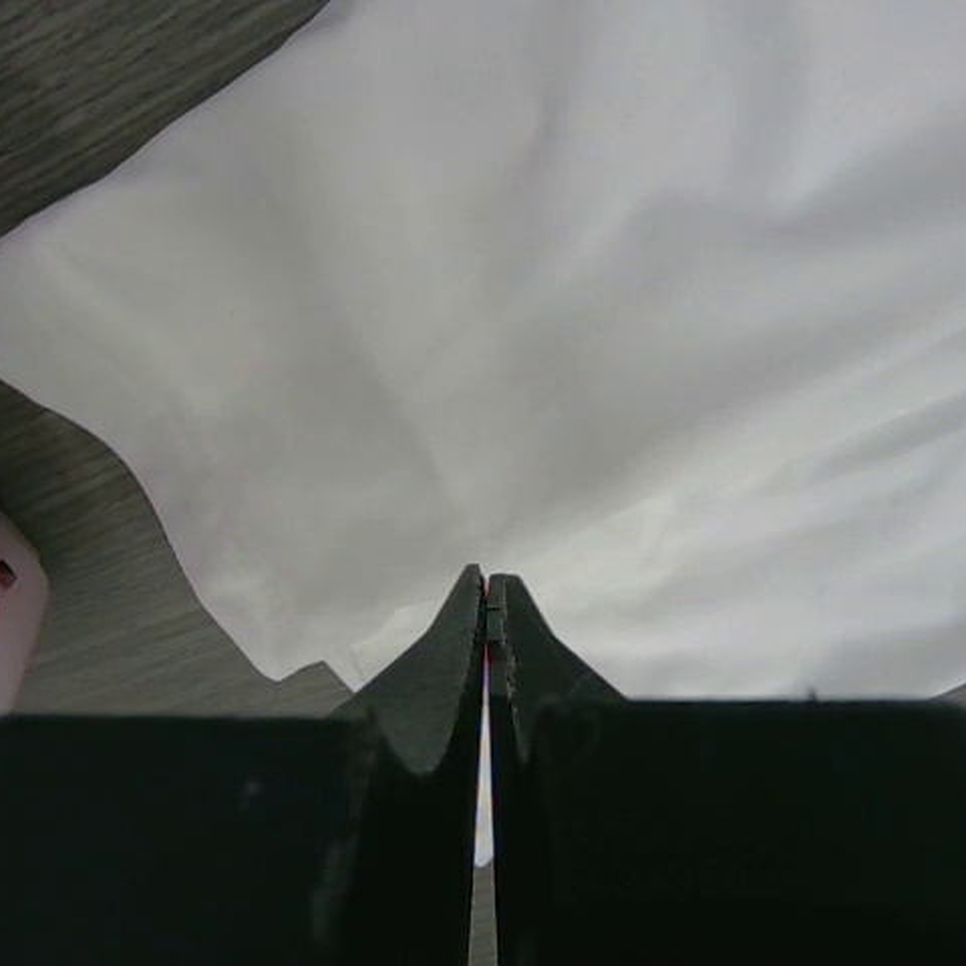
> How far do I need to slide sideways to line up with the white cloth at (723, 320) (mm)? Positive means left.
-50
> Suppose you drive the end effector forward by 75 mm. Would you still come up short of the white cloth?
no
